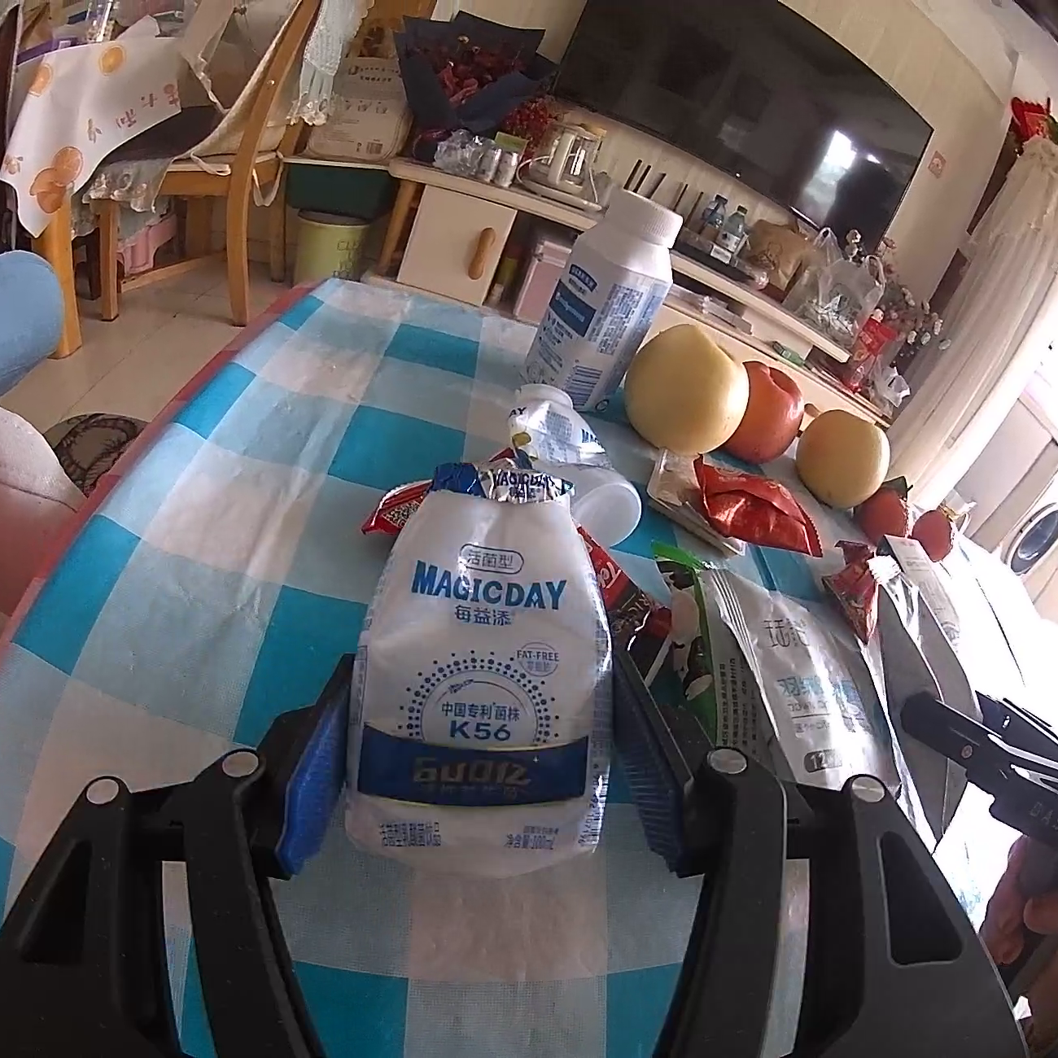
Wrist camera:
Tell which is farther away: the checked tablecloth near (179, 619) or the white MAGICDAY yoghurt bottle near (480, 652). the checked tablecloth
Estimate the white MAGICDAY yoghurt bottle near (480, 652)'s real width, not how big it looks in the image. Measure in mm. About 54 mm, judging by the image.
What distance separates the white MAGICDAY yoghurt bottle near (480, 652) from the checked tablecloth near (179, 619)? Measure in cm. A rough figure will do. ~10 cm
